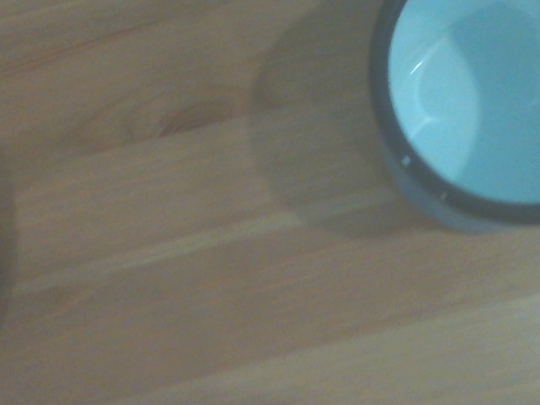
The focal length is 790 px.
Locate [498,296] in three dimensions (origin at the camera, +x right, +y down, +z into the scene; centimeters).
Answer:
(8.6, 3.6, 29.5)

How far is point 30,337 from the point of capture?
0.314 metres

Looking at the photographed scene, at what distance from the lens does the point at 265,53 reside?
0.315m

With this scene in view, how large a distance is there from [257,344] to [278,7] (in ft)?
0.436

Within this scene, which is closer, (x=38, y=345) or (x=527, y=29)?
(x=527, y=29)

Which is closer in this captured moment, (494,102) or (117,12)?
(494,102)

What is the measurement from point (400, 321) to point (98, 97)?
0.485 feet

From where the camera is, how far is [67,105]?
1.059ft

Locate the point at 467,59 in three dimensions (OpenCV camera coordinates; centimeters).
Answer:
(7.4, -5.4, 29.6)

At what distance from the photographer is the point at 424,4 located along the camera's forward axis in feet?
0.859

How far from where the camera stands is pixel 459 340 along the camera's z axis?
295 mm

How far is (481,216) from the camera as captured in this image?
22.0 cm

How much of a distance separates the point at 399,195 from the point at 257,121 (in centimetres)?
6.3

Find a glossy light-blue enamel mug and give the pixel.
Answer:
[530, 68]

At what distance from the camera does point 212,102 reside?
31.6cm

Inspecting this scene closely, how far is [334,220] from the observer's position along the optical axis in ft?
1.001

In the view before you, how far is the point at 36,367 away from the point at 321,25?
0.173 m
